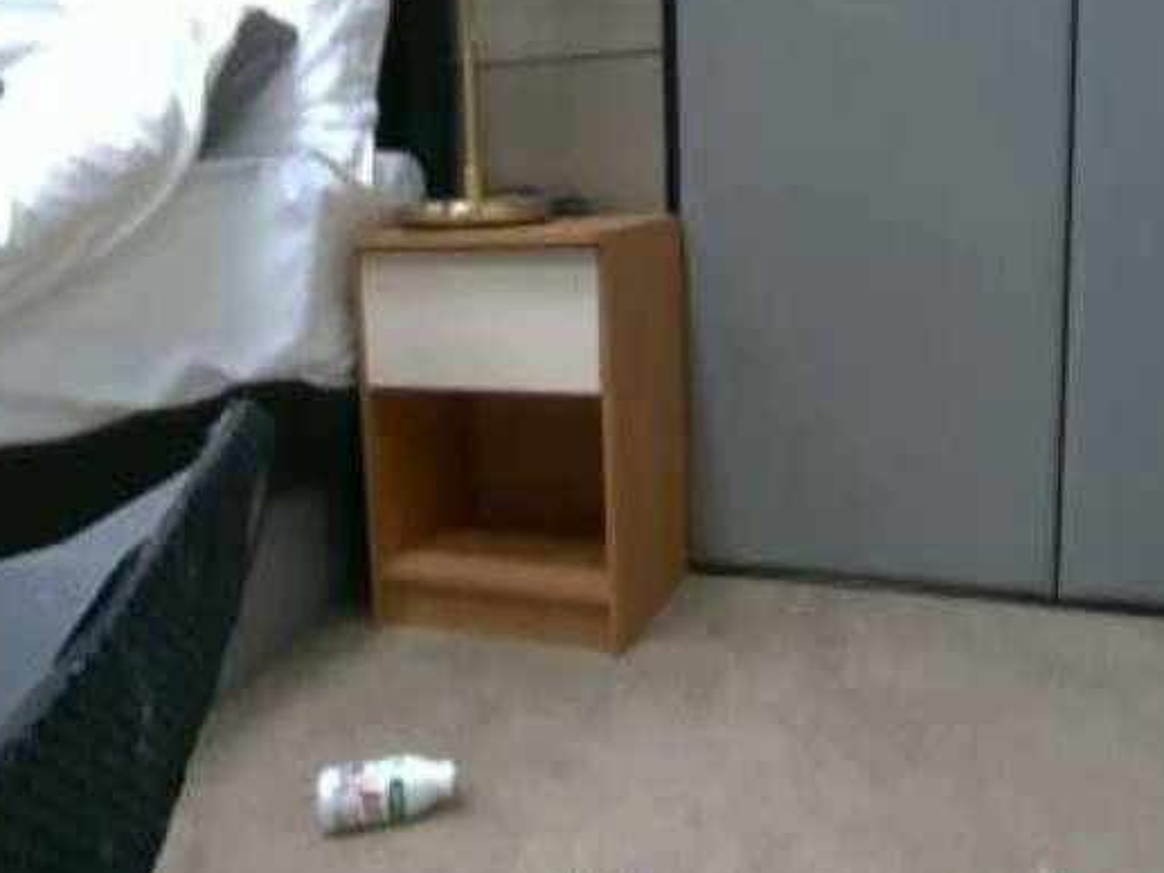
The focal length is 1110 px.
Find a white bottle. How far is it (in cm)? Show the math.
Pixel: (395, 790)
Opposite edges: (317, 803), (455, 780)
Span in pixels = √((455 - 317)² + (803 - 780)²) = 140 px
True span ≈ 13.3 cm
Distance = focal length × true span / span in pixels = 1110 × 13.3 / 140 = 105.5 cm
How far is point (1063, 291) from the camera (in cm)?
147.1
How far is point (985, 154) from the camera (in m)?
1.469
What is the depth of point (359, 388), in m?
1.535
